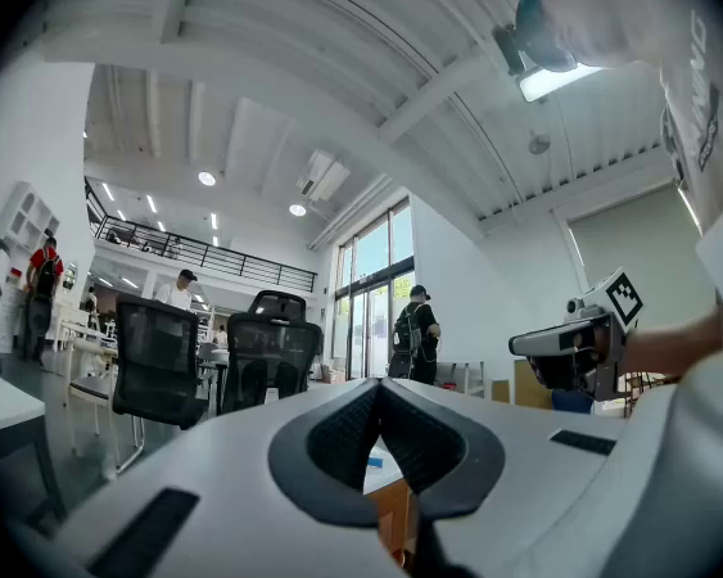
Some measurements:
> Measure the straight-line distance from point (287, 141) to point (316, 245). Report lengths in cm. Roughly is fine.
346
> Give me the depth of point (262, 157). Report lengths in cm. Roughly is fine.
447
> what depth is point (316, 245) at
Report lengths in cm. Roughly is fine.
672
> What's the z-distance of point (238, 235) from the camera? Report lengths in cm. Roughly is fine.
551
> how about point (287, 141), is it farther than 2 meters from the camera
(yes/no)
Yes.
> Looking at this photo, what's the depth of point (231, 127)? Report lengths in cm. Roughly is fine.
351
